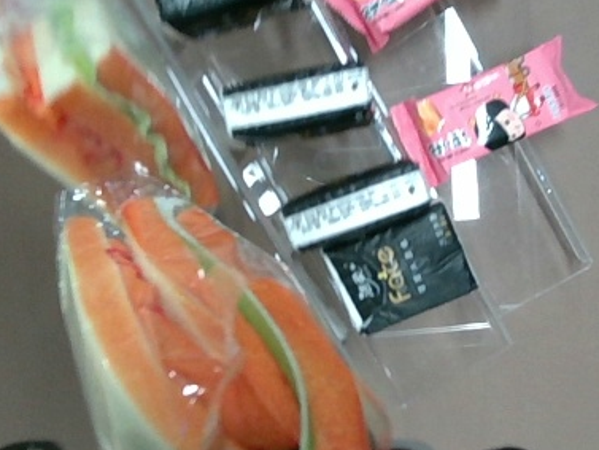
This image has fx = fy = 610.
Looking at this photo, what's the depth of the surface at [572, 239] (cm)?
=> About 43.0 cm.
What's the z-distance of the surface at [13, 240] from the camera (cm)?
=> About 47.2 cm.
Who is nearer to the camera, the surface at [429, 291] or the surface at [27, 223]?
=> The surface at [429, 291].
